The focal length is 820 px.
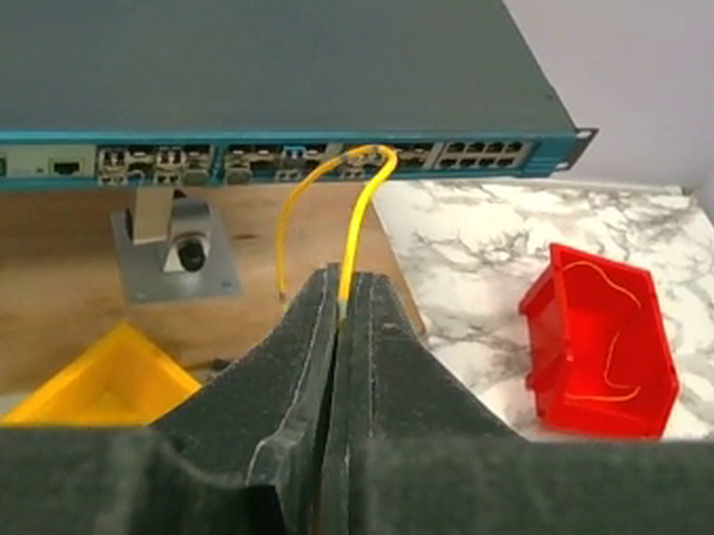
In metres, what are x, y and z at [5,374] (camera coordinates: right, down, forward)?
(-0.260, 0.078, 0.626)

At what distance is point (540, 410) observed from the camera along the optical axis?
773mm

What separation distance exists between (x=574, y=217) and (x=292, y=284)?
15.80 inches

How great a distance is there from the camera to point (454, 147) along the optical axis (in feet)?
1.629

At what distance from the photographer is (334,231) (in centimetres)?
82.5

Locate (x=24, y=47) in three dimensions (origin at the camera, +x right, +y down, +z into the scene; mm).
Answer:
(-173, -115, 423)

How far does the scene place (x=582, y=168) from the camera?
1.034 metres

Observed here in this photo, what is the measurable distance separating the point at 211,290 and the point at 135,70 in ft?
1.043

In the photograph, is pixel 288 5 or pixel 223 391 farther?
pixel 288 5

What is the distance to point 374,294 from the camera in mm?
127

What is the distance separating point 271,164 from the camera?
0.460m

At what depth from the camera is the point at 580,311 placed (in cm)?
88.2

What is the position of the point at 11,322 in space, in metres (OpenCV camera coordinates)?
(-0.267, 0.041, 0.650)

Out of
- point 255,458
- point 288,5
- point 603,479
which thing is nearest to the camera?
point 603,479

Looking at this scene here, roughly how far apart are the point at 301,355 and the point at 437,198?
835 millimetres

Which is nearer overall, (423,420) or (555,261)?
(423,420)

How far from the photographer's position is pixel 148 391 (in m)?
0.626

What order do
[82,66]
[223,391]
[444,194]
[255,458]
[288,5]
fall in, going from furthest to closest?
[444,194], [288,5], [82,66], [223,391], [255,458]

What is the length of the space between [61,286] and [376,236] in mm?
308

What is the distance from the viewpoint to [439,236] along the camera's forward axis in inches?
35.07

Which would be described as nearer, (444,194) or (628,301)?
(628,301)

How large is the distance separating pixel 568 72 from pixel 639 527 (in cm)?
90.4

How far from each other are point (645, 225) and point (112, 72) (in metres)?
0.779
